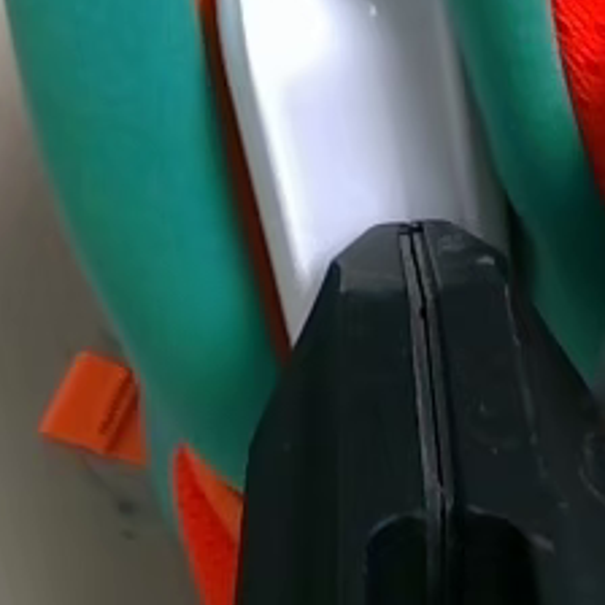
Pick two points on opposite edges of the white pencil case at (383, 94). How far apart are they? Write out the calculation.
Actual size ≈ 2.3 cm
Endpoints: (241, 129), (462, 76)
Apparent size = √((462 − 241)² + (129 − 76)²) = 227 px
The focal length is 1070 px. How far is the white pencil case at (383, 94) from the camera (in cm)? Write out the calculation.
Distance from the camera = focal length × actual size ÷ apparent size = 1070 × 2.3 ÷ 227 = 10.8 cm
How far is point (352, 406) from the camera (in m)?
0.083
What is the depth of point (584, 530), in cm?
7.3
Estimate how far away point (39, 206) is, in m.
0.282
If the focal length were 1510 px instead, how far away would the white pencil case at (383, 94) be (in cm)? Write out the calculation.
Distance from the camera = focal length × actual size ÷ apparent size = 1510 × 2.3 ÷ 227 = 15.3 cm
